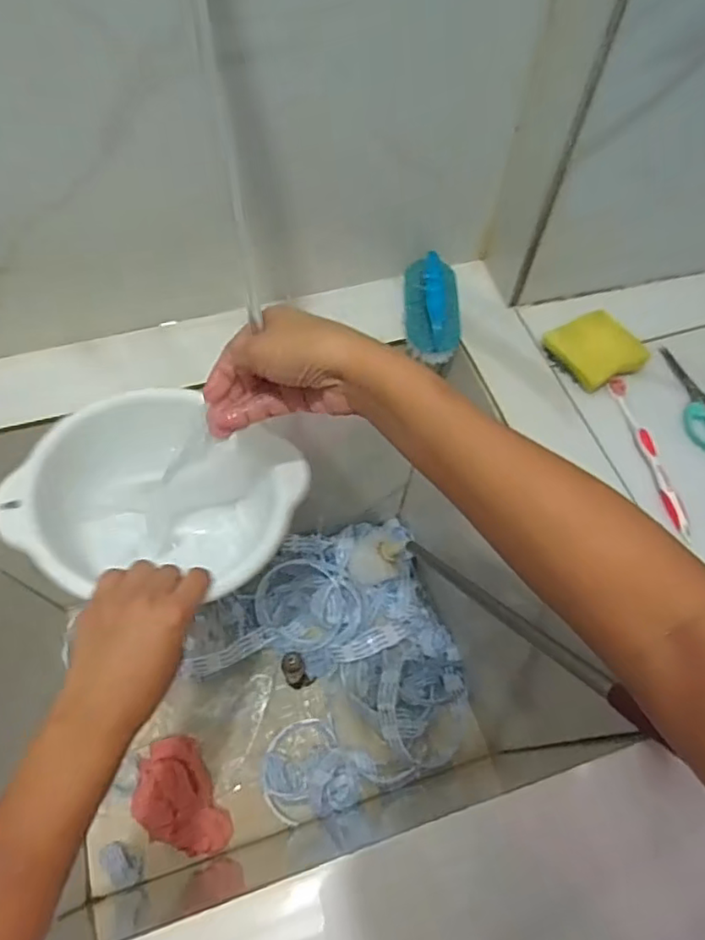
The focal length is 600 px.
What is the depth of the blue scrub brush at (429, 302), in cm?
60.2
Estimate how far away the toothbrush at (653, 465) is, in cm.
53.8
